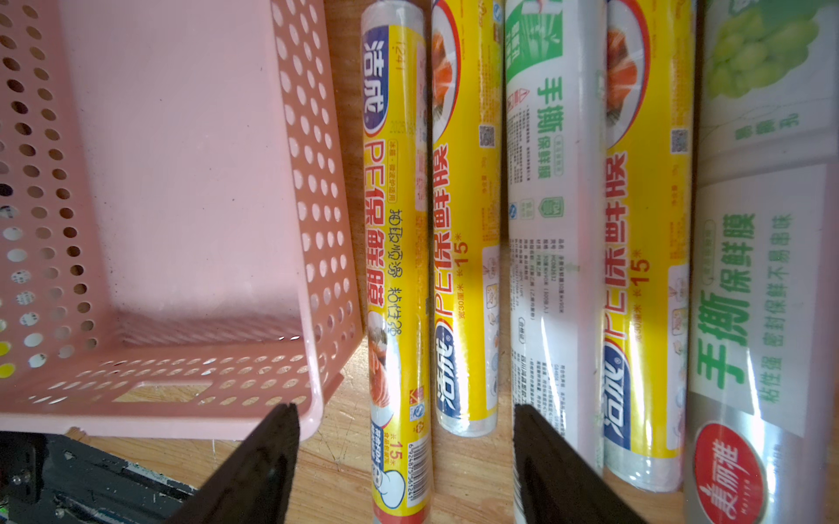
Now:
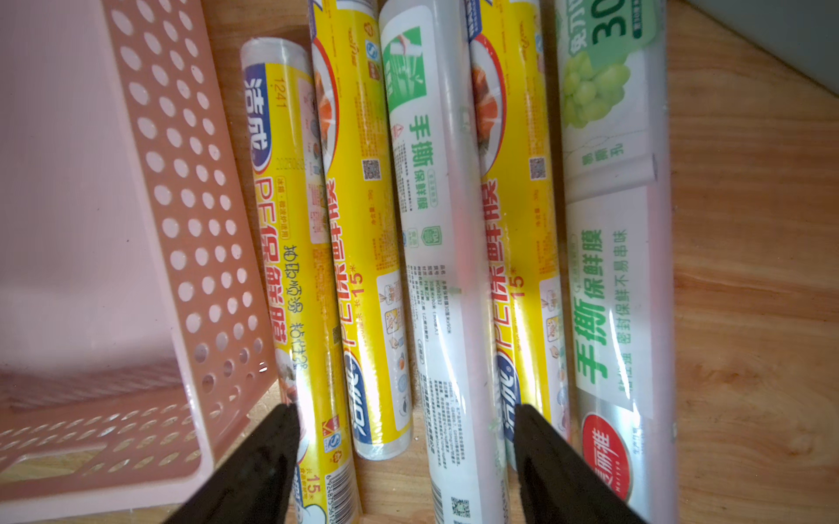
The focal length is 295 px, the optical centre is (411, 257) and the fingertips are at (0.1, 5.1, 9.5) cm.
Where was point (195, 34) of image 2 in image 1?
[315, 1]
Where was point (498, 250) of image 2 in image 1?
[619, 230]
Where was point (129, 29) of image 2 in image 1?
out of view
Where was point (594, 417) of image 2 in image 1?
[718, 426]
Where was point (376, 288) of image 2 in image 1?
[481, 260]
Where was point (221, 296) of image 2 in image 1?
[327, 253]
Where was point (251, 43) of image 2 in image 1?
[376, 6]
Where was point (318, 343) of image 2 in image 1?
[411, 311]
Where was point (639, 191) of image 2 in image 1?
[816, 169]
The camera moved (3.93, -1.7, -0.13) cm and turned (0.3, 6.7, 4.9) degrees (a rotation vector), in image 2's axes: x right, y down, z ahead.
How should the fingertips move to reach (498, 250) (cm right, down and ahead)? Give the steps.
In image 1: (619, 230)
Lens distortion: small
Corrected for the turn = (619, 230) rotated by (-0.3, -6.7, -4.9) degrees = (568, 218)
Shift in x = 568 - 498 = 70 px
Pixels from centre = 568 - 411 = 157 px
Depth = (focal length · move right - pixels from centre · move ahead) / shift = (295 · 3.93 - 157 · (-0.13)) / 70 = (1159.35 - (-20.41)) / 70 = 1179.76 / 70 = 16.9 cm
Right of the camera = (x - centre x) · depth / focal length = (498 - 411) · 16.9 / 295 = 5.0 cm
Down from the camera = (y - centre y) · depth / focal length = (250 - 257) · 16.9 / 295 = -0.4 cm
Offset = (right, down, depth) - fingertips = (5.0, -0.4, 16.9) - (0.1, 5.1, 9.5) = (4.9, -5.5, 7.4) cm
Between the fingers? no
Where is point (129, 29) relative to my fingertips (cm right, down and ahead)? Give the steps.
In image 1: out of view, so can't triangulate
Depth ≈ 14.0 cm
Right of the camera ≈ -13.5 cm
Down from the camera ≈ -10.1 cm
Offset = (right, down, depth) - fingertips = (-13.5, -10.1, 14.0) - (0.1, 5.1, 9.5) = (-13.6, -15.2, 4.5) cm
Between the fingers? no
